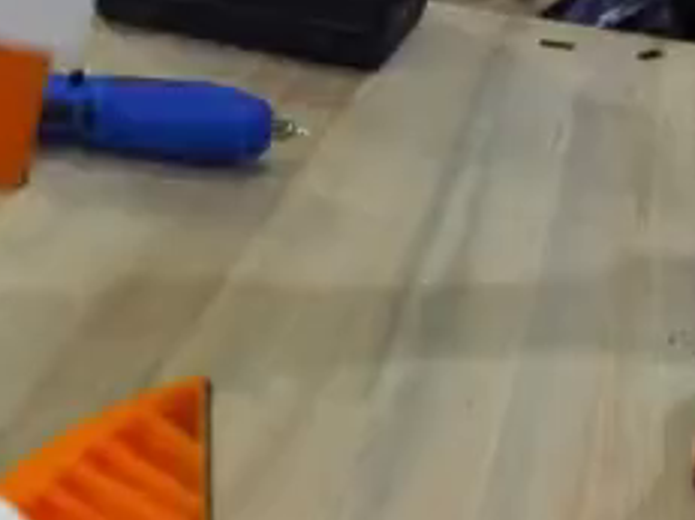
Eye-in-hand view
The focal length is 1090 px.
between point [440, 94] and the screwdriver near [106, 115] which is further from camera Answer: point [440, 94]
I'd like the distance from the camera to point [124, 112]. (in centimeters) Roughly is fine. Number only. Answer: 63
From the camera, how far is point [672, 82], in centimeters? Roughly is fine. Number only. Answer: 87
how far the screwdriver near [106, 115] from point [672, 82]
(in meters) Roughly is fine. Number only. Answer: 0.45
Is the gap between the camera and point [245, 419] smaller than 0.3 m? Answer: Nope
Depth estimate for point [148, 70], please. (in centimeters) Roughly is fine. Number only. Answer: 78
